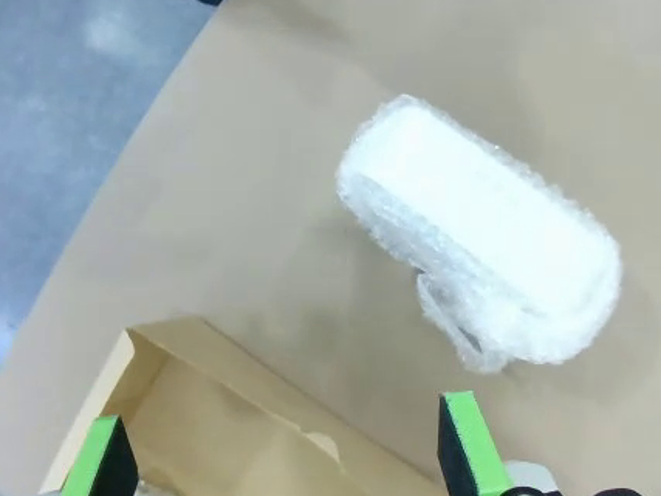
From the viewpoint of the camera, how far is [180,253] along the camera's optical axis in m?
0.377

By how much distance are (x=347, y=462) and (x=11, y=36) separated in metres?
1.797

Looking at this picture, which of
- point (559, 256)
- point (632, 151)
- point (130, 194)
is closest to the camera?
point (559, 256)

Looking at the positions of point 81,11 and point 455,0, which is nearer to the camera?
point 455,0

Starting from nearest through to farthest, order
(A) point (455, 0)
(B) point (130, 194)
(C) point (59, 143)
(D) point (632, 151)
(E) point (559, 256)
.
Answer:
(E) point (559, 256) → (D) point (632, 151) → (A) point (455, 0) → (B) point (130, 194) → (C) point (59, 143)

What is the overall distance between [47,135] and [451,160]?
4.941 ft

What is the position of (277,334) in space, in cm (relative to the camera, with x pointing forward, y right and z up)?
(36.2, -3.4, -5.6)

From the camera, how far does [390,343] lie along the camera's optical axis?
34.9cm

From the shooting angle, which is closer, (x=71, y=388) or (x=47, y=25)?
(x=71, y=388)

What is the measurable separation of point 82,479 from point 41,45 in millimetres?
1748

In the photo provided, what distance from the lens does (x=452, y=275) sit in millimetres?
270

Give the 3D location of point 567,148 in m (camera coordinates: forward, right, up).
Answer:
(0.334, 0.151, 0.063)

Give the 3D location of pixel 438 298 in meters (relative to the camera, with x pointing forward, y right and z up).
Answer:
(0.294, 0.058, -0.026)

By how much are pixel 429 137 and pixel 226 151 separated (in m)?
0.157

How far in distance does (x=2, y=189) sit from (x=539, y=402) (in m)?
1.625

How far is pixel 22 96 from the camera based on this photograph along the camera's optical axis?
1493mm

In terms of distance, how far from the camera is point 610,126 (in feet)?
1.079

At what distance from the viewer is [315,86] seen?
36.5 cm

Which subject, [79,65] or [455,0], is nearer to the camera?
[455,0]

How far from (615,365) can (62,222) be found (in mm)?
1447

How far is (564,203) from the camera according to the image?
264mm

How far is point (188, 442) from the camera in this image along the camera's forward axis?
36.8cm

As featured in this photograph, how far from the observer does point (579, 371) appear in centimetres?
32.6
